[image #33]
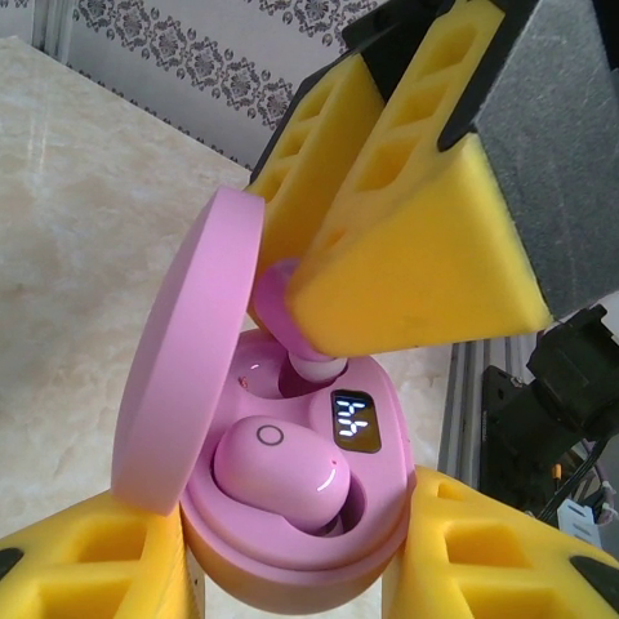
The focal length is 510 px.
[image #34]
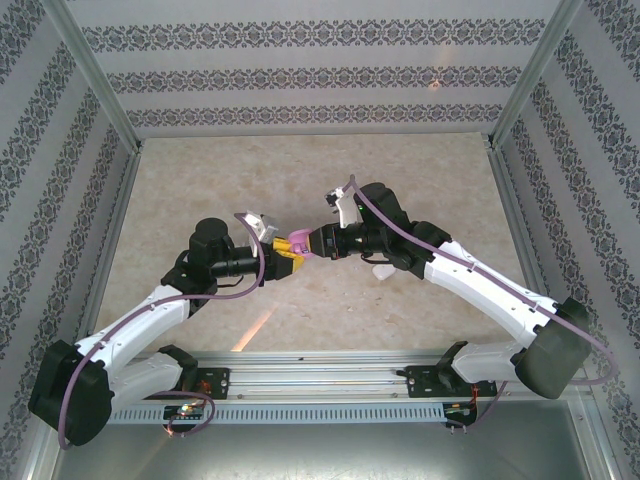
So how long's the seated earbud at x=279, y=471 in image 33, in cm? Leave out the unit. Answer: 2.1
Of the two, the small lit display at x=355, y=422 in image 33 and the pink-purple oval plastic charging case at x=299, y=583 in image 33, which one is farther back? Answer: small lit display
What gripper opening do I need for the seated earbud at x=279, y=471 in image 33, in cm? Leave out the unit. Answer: 1.4
